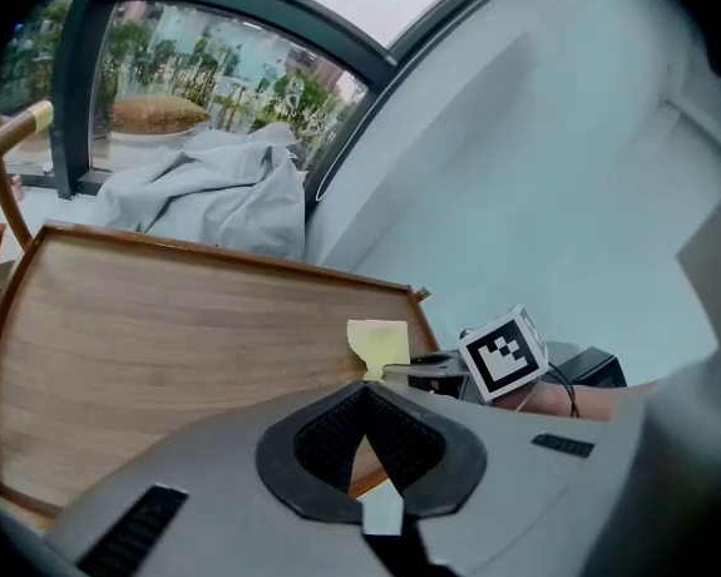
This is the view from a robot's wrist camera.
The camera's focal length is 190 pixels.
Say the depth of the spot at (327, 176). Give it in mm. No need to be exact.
534 millimeters.
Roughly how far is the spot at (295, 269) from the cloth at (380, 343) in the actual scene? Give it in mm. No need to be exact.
159 millimeters.
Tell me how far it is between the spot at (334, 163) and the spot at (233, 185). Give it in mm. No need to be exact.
292 millimeters.
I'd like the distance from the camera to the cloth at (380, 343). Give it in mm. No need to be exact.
256 millimeters.
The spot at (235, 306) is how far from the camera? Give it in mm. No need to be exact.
190 millimeters.
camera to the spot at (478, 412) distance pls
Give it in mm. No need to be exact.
65 millimeters.
